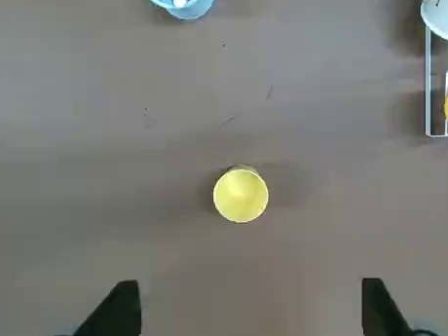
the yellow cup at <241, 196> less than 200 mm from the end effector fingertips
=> No.
